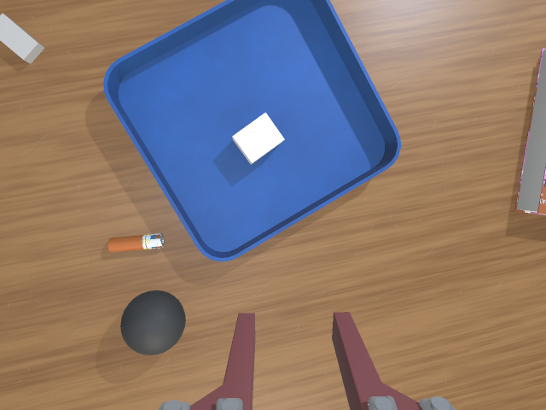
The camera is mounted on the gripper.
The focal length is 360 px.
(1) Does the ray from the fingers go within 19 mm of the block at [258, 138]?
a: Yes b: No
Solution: b
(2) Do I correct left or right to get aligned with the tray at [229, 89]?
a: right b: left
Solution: b
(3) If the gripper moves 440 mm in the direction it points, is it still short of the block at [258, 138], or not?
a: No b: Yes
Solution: a
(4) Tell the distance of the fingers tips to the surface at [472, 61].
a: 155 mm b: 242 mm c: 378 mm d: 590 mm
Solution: c
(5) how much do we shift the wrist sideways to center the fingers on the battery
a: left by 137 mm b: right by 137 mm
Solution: a
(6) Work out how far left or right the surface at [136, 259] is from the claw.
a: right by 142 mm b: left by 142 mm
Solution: b
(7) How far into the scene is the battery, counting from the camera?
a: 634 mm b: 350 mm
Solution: b
